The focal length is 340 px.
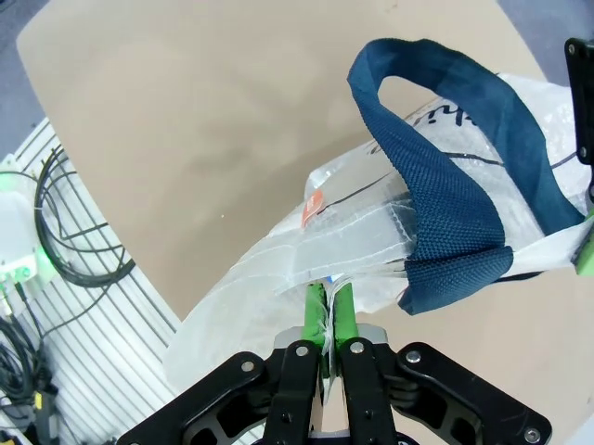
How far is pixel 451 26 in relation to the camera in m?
0.358

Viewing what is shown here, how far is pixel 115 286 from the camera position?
508 millimetres

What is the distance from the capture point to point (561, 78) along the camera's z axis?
1.312 metres

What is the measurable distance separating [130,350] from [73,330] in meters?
0.122

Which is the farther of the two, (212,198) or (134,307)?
(134,307)

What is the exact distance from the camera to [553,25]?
1.288m

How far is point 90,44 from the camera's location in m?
0.327

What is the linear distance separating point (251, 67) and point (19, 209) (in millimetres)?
476

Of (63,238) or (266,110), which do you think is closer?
(266,110)

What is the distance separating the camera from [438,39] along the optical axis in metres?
0.359

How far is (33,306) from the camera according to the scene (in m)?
0.492

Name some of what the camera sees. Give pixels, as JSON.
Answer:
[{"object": "small red tag", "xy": [314, 207]}]

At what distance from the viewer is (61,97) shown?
333mm

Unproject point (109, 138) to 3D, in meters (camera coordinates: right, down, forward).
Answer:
(-0.221, -0.107, 0.345)

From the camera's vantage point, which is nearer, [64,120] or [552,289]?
[64,120]

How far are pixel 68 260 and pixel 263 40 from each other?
0.473 meters

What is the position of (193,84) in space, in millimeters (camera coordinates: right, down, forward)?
(-118, -164, 345)

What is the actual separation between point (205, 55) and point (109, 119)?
0.450 ft
